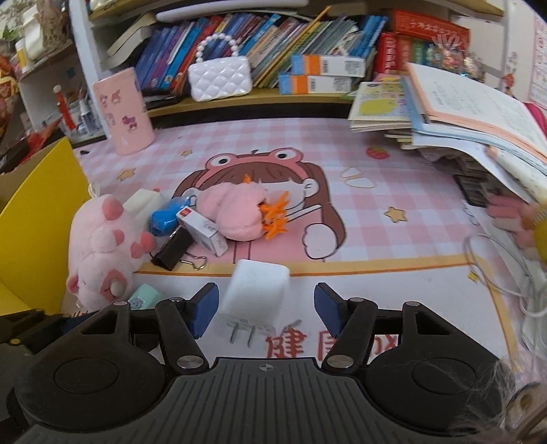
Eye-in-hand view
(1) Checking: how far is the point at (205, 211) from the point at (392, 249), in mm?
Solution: 182 millimetres
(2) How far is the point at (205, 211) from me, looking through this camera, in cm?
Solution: 23.5 centimetres
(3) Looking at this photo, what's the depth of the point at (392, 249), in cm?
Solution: 22.3 centimetres
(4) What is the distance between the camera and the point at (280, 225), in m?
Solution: 0.227 metres
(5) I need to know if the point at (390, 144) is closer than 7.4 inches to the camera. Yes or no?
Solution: no
